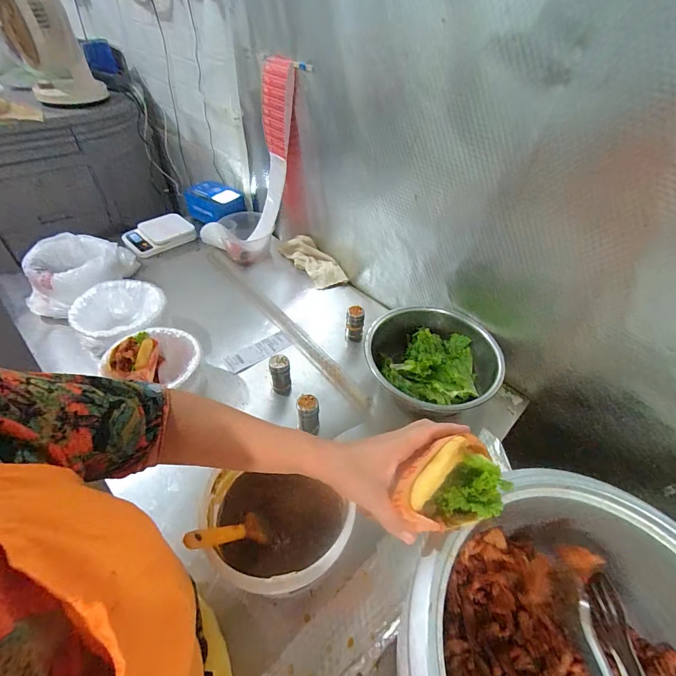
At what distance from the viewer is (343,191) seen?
1469 millimetres

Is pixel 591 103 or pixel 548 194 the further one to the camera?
pixel 548 194

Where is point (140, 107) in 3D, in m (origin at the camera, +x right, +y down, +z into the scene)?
(-0.765, -0.895, 1.404)

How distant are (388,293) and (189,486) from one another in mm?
640

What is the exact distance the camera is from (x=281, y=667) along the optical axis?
17.86 inches

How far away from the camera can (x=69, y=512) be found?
0.237m

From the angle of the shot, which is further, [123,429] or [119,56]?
[119,56]

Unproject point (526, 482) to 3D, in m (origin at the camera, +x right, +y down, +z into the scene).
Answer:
(0.208, 0.159, 0.390)

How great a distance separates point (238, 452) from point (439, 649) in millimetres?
248

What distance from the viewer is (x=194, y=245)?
1121mm

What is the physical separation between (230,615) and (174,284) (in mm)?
842

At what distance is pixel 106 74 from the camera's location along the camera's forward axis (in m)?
1.399

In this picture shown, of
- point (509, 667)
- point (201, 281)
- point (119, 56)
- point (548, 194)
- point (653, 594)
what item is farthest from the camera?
point (119, 56)

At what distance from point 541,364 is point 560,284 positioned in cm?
17.4

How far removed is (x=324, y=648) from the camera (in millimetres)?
471

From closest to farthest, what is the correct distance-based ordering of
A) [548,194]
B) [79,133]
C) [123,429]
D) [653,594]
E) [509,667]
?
1. [123,429]
2. [509,667]
3. [653,594]
4. [548,194]
5. [79,133]

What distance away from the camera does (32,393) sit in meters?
0.263

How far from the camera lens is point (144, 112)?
139.8cm

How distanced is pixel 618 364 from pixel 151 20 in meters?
1.842

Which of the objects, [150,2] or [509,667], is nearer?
[509,667]

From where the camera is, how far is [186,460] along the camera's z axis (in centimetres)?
40.3

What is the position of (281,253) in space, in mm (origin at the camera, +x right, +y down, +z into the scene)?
(-179, -267, 1133)

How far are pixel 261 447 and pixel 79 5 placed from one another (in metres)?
2.543
